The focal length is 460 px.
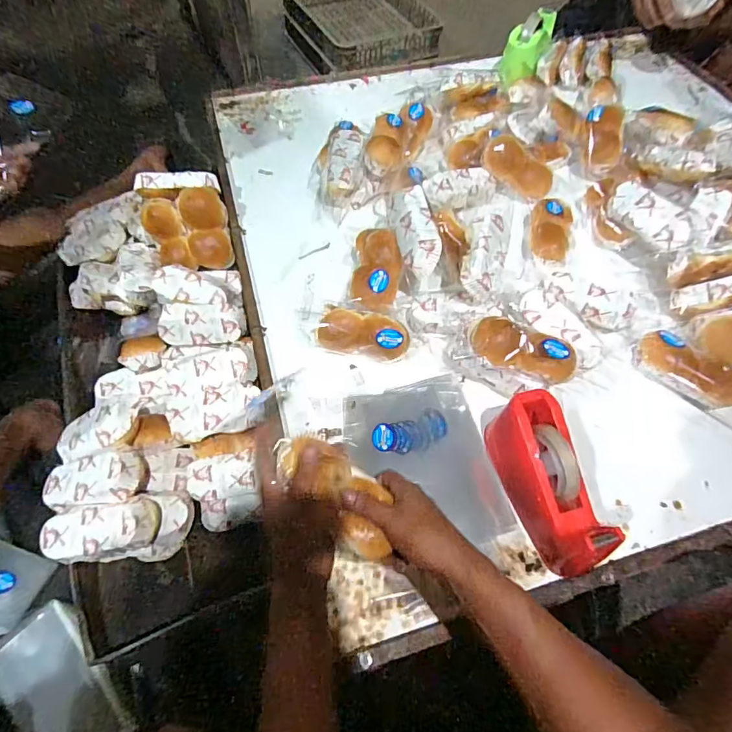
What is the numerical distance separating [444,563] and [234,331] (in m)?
0.506

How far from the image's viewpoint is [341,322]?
68.4cm

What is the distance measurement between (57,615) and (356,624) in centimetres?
58.0

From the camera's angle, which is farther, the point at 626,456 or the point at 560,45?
the point at 560,45

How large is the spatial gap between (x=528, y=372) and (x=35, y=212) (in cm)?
113.0

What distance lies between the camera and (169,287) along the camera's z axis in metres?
0.804

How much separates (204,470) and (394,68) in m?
1.088

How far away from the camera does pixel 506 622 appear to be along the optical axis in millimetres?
375

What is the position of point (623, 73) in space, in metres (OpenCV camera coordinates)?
(0.728, -0.827, 1.302)

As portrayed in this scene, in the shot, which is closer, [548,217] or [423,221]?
[423,221]

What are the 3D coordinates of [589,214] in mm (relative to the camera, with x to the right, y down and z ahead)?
(422, -287, 871)

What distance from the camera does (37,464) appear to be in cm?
86.7

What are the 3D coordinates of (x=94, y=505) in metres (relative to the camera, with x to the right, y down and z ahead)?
(-0.348, 0.179, 0.592)

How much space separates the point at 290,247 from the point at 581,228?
21.48 inches

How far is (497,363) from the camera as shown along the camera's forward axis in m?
0.628

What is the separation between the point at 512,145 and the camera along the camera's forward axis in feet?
2.856

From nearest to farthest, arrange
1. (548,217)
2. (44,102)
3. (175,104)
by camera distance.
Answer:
(548,217) → (44,102) → (175,104)

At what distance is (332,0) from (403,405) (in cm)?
196.0

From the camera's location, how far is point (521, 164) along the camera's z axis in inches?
33.99

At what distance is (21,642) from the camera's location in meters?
0.755

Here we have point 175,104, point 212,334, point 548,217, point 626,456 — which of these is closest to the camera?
point 626,456

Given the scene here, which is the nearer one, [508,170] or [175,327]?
[175,327]

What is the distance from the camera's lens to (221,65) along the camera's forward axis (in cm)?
141.7
